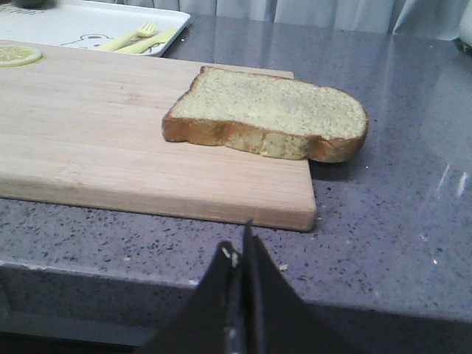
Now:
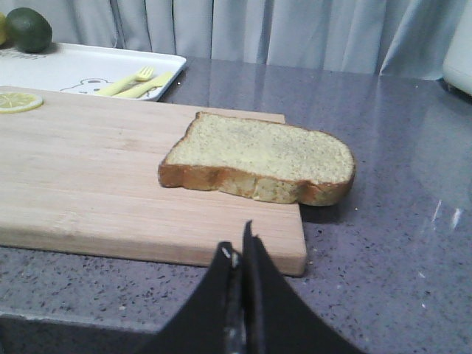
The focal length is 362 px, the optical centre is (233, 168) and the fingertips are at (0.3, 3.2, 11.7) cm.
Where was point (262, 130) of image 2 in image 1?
[270, 85]
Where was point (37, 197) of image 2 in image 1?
[38, 149]
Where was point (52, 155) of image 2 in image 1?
[52, 109]
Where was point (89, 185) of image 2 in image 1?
[91, 138]
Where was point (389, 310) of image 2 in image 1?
[400, 265]
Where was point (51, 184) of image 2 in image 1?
[52, 137]
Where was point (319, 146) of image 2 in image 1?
[330, 101]
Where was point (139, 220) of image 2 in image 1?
[143, 174]
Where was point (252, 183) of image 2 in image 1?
[260, 138]
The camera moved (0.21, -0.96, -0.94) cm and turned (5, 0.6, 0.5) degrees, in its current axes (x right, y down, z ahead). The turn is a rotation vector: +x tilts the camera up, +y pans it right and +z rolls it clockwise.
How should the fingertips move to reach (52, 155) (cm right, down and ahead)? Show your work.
In image 1: (52, 109)
Lens distortion: small
With the camera's turn undone = (52, 109) rotated by (-5, -0.6, -0.5) degrees = (49, 142)
Disparity in y = 142 - 155 = -13 px
Pixels from centre = 142 - 168 = -26 px
Depth = (focal length · move down - pixels from centre · move ahead) / disparity = (362 · (-0.96) - (-26) · (-0.94)) / (-13) = (-347.52 - 24.44) / (-13) = -371.96 / (-13) = 28.6 cm
Right of the camera ≈ -14.1 cm
Down from the camera ≈ -1.0 cm
Offset = (right, down, depth) - fingertips = (-14.1, -1.0, 28.6) - (0.3, 3.2, 11.7) = (-14.4, -4.2, 16.9) cm
Is that point where the fingertips would close? no
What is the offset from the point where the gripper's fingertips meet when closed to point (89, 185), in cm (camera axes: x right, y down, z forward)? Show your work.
In image 1: (91, 138)
Lens distortion: small
With the camera's turn undone = (91, 138) rotated by (-5, -0.6, -0.5) degrees = (87, 171)
Disparity in y = 171 - 185 = -14 px
Pixels from centre = 171 - 168 = 3 px
Depth = (focal length · move down - pixels from centre · move ahead) / disparity = (362 · (-0.96) - 3 · (-0.94)) / (-14) = (-347.52 - (-2.82)) / (-14) = -344.7 / (-14) = 24.6 cm
Right of the camera = (x - centre x) · depth / focal length = (89 - 233) · 24.6 / 362 = -9.8 cm
Down from the camera = (y - centre y) · depth / focal length = (185 - 168) · 24.6 / 362 = 1.2 cm
Offset = (right, down, depth) - fingertips = (-9.8, 1.2, 24.6) - (0.3, 3.2, 11.7) = (-10.1, -2.0, 12.9) cm
Is that point where the fingertips would close? no
